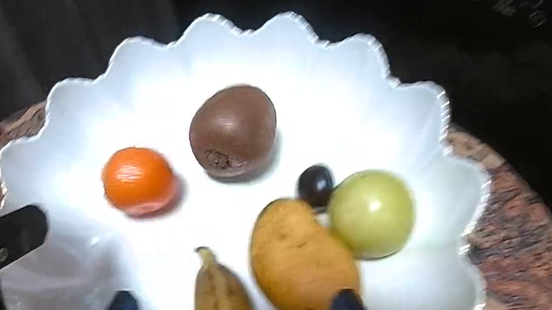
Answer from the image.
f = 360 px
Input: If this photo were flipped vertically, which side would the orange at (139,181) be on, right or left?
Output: Left.
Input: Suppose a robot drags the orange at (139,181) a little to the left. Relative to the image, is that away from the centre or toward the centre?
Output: Away from the centre.
